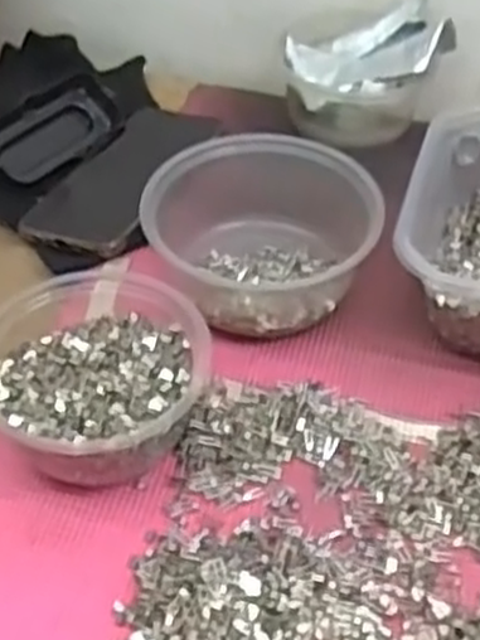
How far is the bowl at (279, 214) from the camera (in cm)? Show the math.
Endpoints: (139, 217), (385, 217)
True size ≈ 14.7 cm
Apparent size = 385 - 139 = 246 px
Focal length ≈ 930 px
Distance from the camera = focal length · true size / apparent size = 930 · 14.7 / 246 = 55.6 cm
